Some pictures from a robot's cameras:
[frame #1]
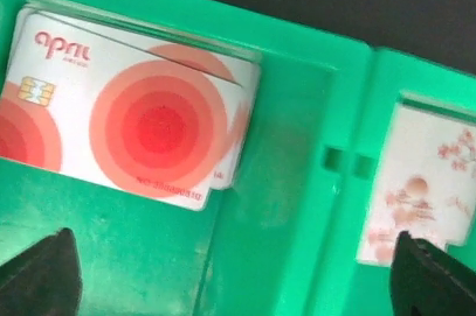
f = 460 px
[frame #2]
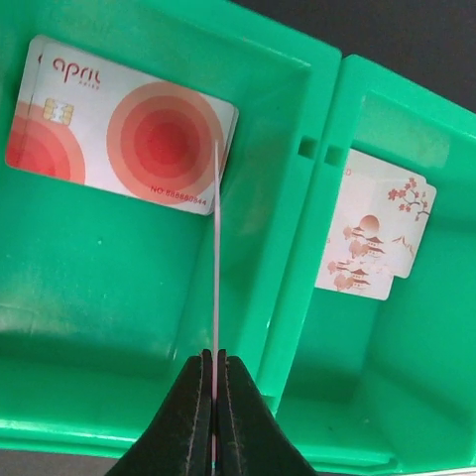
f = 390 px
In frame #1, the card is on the left.
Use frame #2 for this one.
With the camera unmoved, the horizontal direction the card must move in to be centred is right.
